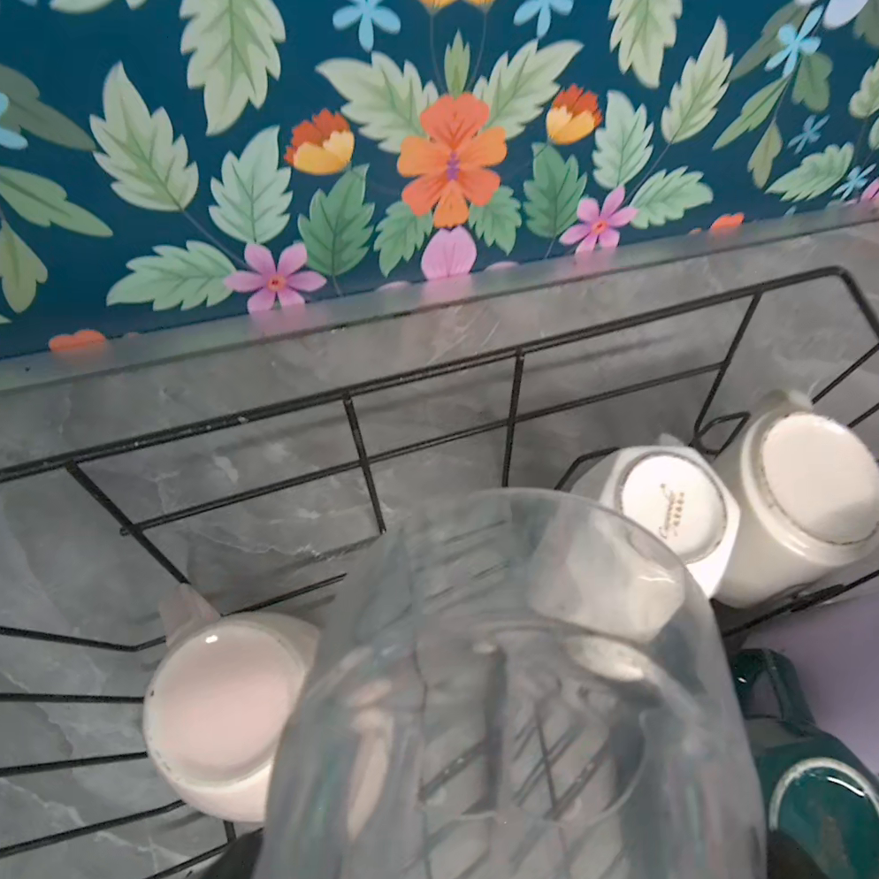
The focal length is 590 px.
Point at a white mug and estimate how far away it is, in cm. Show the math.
Pixel: (803, 475)
Opposite edges: (801, 393), (802, 588)
Size in the image = sqrt((802 - 801)^2 + (588 - 393)^2) = 195 px
True size: about 9.7 cm
Distance from the camera = focal length * true size / size in the image = 590 * 9.7 / 195 = 29.3 cm
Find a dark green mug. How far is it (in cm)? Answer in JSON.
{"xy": [832, 806], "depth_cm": 20.8}
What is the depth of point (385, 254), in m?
0.411
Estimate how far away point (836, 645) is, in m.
0.265
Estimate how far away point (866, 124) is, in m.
0.468
